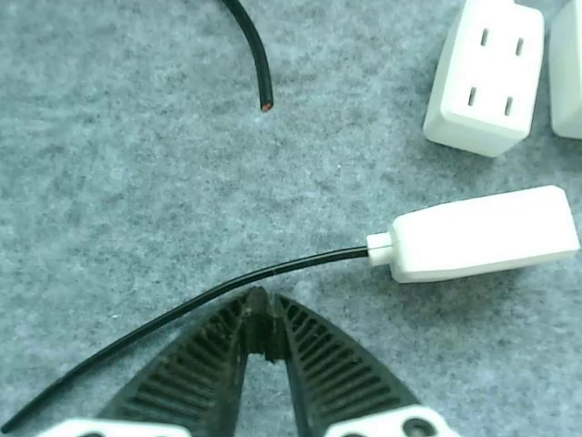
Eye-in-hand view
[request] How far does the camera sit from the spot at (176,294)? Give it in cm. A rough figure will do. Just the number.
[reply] 14
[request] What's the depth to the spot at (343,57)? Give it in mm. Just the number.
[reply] 156
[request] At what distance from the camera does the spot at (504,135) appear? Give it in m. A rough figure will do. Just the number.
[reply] 0.13
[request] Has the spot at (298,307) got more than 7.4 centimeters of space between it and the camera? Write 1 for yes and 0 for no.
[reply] 1
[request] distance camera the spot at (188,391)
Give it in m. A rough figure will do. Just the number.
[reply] 0.08
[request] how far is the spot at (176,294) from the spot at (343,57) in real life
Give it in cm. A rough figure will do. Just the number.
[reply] 11
